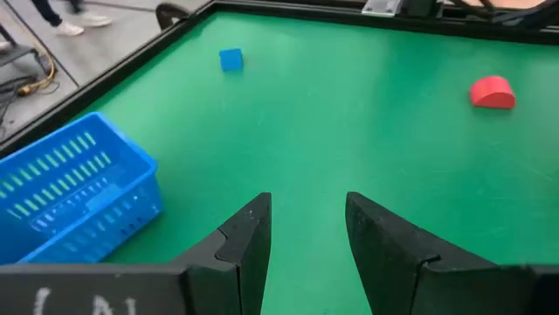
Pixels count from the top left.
Width across the small blue cube, please. Use millimeters. 31
What's nearer the camera in this picture, the red half-round block or the small blue cube? red half-round block
